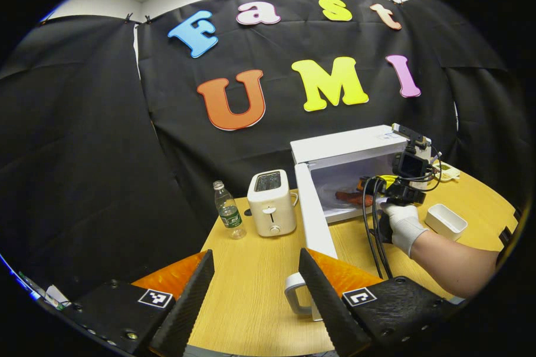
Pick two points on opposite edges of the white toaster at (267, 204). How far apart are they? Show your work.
Actual size ≈ 11.3 cm
Opposite edges: (250, 208), (290, 199)
Size in the image = √((290 − 250)² + (208 − 199)²) = 41 px
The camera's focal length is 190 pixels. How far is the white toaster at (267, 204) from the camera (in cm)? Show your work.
Distance = focal length × actual size / size in the image = 190 × 11.3 / 41 = 52.4 cm
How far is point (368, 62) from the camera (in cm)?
70.9
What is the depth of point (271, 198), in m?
0.495
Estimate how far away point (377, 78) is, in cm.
73.2
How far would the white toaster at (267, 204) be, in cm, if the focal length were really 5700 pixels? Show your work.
Distance = focal length × actual size / size in the image = 5700 × 11.3 / 41 = 1571.0 cm
